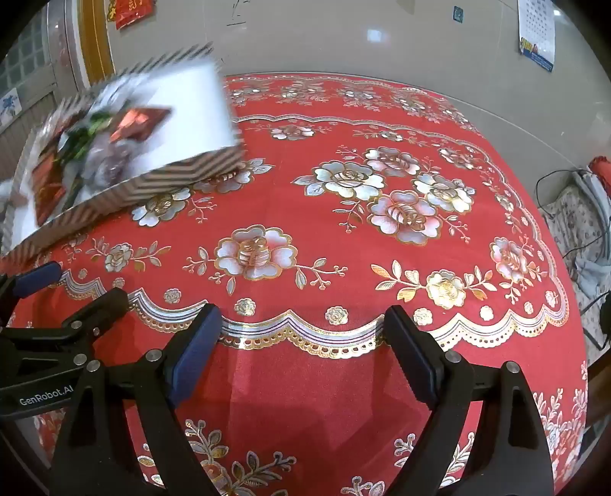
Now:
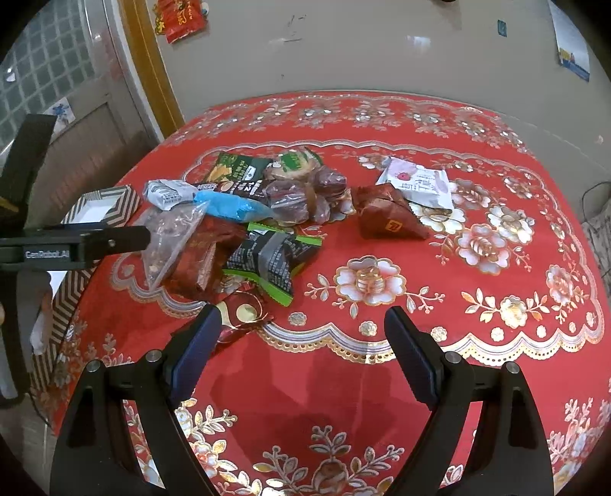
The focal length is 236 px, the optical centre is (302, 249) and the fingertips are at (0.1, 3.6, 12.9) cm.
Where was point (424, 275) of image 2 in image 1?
[322, 245]
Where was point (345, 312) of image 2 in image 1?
[222, 287]
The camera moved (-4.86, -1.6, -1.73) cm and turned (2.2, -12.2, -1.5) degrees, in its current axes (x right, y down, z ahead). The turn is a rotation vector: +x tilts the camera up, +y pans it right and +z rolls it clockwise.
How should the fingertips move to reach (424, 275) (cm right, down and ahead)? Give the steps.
Match in image 1: (322, 245)
Lens distortion: too large to triangulate
Depth by eye ≈ 16.1 cm
Right of the camera ≈ 9.2 cm
Down from the camera ≈ 2.0 cm
From the fingertips = (right, down, depth) - fingertips = (9.2, 2.0, 16.1) - (0.1, 3.6, 12.9) = (9.1, -1.6, 3.2) cm
Between the fingers? no
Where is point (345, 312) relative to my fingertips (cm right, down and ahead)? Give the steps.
Match in image 1: (222, 287)
Lens distortion: too large to triangulate
Depth by eye ≈ 15.5 cm
Right of the camera ≈ 2.9 cm
Down from the camera ≈ 4.3 cm
From the fingertips = (right, down, depth) - fingertips = (2.9, 4.3, 15.5) - (0.1, 3.6, 12.9) = (2.8, 0.7, 2.6) cm
Between the fingers? no
